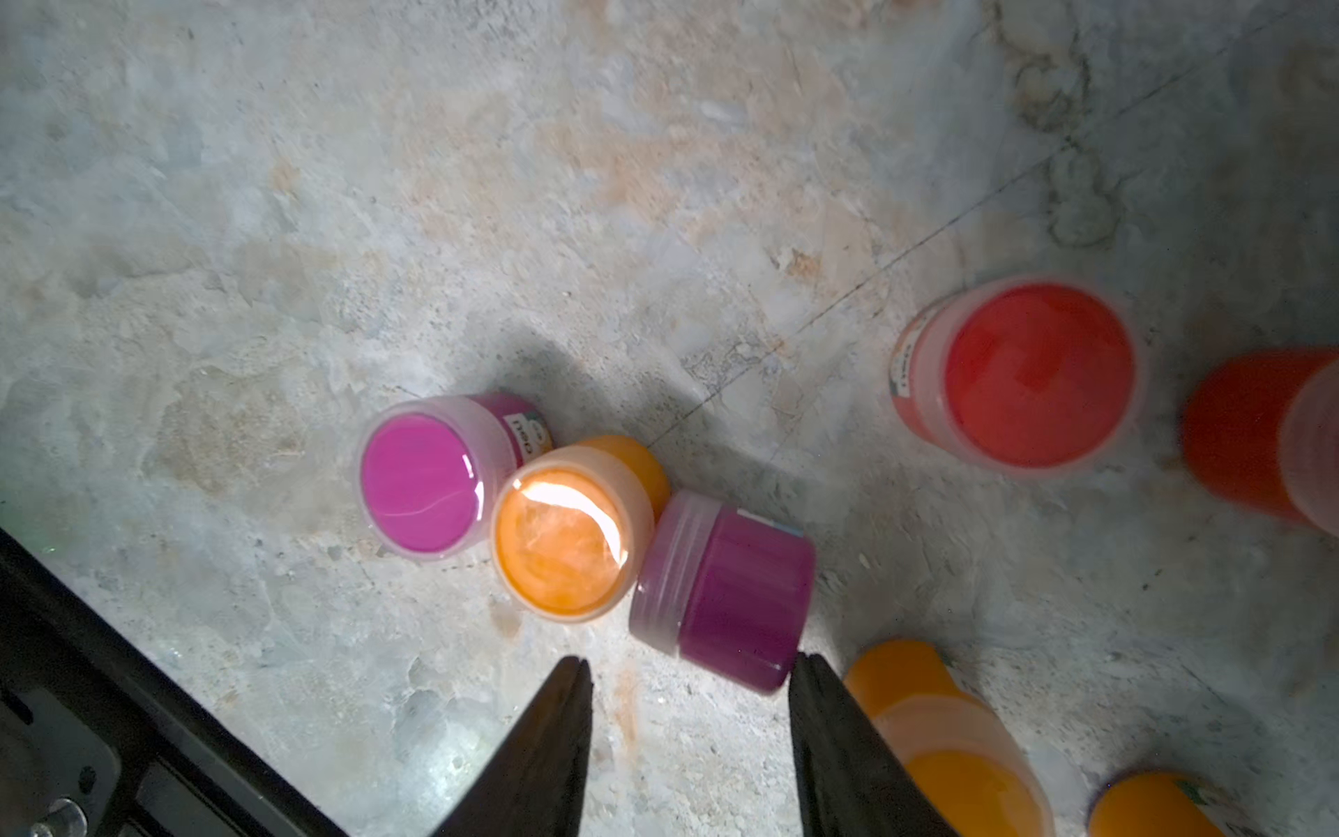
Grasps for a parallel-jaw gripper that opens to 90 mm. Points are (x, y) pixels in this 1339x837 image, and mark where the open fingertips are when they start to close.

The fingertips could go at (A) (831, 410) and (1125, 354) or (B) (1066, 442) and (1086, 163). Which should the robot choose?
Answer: A

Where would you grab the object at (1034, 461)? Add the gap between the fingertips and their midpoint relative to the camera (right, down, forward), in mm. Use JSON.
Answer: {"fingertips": [[955, 508], [985, 245]], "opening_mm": 55, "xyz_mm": [65, -7, 105]}

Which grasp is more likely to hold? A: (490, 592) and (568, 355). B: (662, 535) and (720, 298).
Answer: A

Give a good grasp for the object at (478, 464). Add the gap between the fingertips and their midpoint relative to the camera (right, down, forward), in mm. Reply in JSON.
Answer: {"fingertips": [[548, 652], [654, 349]], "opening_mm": 82, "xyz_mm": [-21, 23, 122]}

